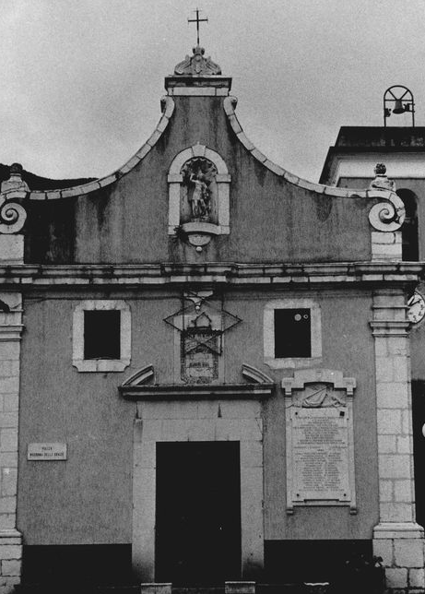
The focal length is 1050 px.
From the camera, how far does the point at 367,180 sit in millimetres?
33656

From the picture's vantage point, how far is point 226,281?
2175 centimetres

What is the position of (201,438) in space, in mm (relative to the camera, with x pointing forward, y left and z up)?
(21562, 225, -2896)

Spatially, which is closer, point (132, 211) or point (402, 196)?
point (132, 211)

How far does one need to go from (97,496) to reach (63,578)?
171 cm

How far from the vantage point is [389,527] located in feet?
69.0

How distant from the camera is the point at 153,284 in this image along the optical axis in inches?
860

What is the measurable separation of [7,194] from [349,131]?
1477 centimetres

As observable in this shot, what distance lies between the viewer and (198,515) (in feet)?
70.2

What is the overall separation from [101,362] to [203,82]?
6.44 meters

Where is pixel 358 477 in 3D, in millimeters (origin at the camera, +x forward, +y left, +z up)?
(21331, -2960, -3662)

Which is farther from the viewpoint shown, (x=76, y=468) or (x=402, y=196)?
(x=402, y=196)

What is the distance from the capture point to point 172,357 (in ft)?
71.7

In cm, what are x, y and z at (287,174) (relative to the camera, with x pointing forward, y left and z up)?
(2241, -160, 261)

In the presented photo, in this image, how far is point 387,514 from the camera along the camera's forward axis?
69.3ft

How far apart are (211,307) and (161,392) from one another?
81.5 inches

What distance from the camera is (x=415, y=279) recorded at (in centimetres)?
2194

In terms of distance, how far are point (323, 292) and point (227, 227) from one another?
2454 millimetres

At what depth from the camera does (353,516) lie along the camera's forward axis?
21.2 m

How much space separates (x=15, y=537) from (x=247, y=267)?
7157 millimetres

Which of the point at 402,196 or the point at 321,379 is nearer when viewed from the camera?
the point at 321,379
